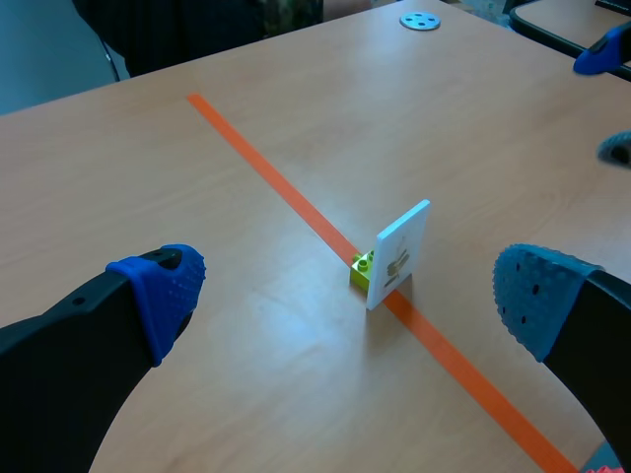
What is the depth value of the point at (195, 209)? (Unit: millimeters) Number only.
395
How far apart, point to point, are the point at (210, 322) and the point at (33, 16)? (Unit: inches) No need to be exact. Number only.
31
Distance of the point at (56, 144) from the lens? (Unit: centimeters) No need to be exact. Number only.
45
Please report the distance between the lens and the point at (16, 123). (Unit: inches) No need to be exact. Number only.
19
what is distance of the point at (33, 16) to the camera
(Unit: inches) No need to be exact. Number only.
29
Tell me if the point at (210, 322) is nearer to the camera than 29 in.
yes
